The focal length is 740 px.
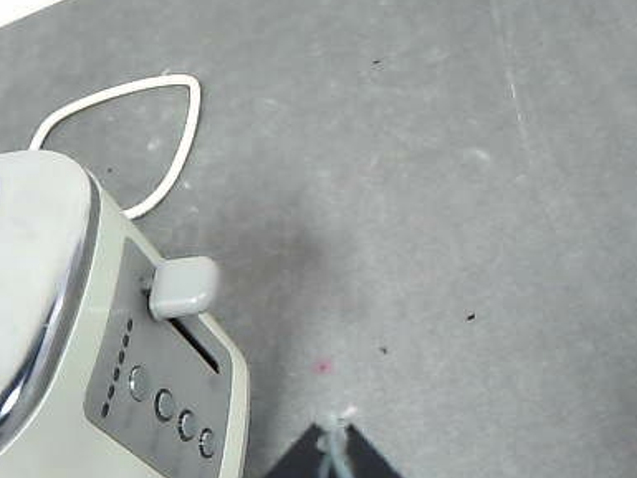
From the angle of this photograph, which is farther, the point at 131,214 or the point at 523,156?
the point at 131,214

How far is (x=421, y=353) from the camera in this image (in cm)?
40.8

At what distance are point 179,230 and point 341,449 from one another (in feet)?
1.408

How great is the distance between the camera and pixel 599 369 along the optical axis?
367 millimetres

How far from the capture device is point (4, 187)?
1.021 feet

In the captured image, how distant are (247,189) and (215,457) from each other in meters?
0.230

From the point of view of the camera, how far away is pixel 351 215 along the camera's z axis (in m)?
0.486

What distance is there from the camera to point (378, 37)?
58.5 cm

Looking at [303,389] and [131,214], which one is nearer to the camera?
[303,389]

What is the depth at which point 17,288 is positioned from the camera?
274 millimetres

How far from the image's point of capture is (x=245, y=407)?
0.391 metres

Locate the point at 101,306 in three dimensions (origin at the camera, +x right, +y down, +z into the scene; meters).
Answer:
(-0.082, 0.026, 0.285)

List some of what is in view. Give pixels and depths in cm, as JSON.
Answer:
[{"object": "grey lever button", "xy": [182, 286], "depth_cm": 31.6}]

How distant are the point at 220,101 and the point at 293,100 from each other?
0.065 metres

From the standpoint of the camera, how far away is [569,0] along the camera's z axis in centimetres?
53.7

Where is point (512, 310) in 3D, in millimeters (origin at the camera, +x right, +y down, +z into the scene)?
(106, 39, 405)

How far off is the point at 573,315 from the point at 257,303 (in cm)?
19.0
